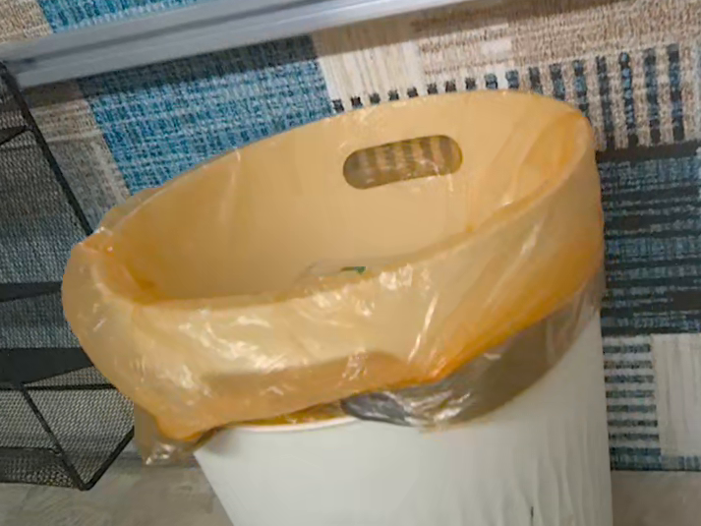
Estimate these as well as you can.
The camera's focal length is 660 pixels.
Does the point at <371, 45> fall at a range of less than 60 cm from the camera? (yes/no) Yes
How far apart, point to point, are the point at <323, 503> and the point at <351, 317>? About 9.8 cm, straight-line.
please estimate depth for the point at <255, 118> The depth is 53.0 cm.
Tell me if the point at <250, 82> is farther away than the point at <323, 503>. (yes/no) Yes
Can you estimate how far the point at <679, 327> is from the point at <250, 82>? About 36.5 cm.
